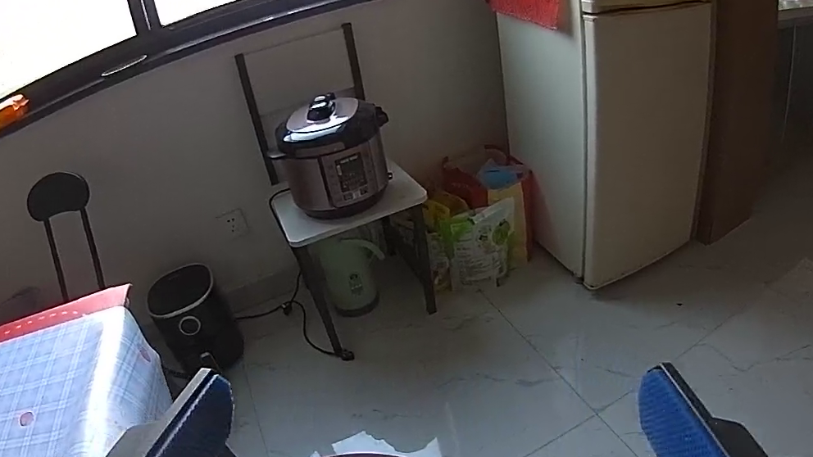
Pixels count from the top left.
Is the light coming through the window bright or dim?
Bright
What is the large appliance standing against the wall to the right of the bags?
A fridge
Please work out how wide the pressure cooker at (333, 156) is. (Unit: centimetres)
Looks like 26.7 centimeters.
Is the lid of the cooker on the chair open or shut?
Shut
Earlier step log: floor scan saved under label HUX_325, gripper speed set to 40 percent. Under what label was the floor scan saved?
The floor scan was saved under the label HUX_325.
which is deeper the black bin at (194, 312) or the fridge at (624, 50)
The black bin is deeper.
